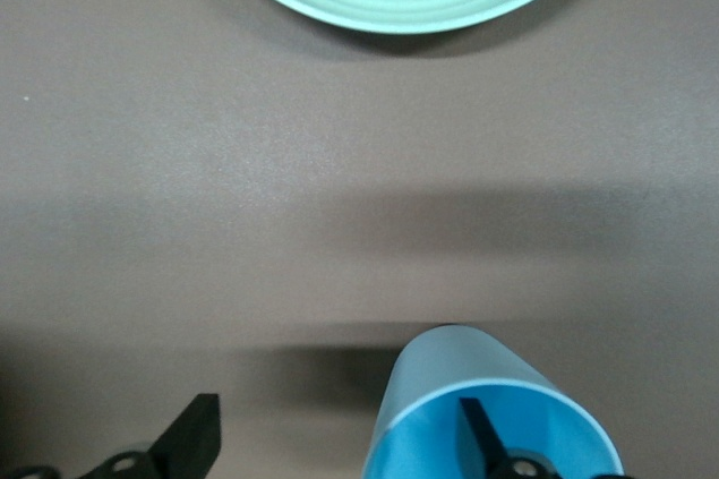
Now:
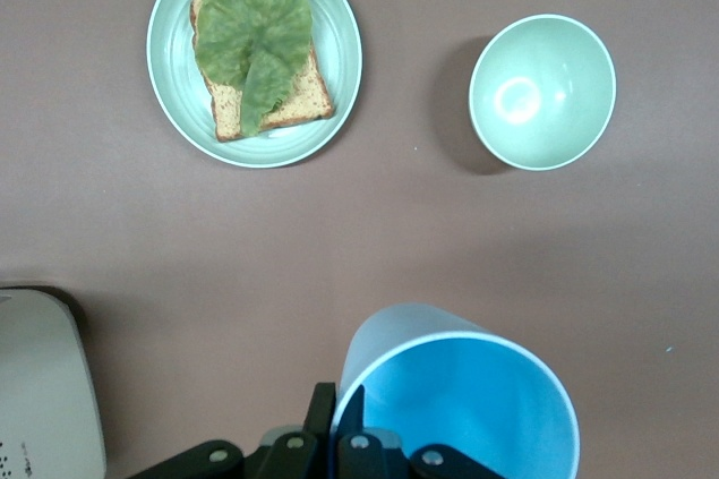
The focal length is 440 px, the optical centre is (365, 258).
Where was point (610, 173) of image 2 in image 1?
out of view
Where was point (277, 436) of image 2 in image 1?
on the gripper
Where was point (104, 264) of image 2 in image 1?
[22, 264]
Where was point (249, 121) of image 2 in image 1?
out of view
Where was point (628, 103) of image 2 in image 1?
out of view
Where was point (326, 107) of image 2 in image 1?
out of view
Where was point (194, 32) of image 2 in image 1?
out of view
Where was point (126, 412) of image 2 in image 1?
out of view
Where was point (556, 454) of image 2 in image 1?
out of view
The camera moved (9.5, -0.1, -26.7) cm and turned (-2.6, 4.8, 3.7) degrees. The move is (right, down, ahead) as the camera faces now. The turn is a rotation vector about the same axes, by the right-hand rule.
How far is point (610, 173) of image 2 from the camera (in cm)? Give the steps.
In image 1: out of view, so can't triangulate
Depth: about 46.8 cm
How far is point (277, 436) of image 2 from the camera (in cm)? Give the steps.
In image 1: it moves with the camera, so can't triangulate
Depth: about 12.5 cm
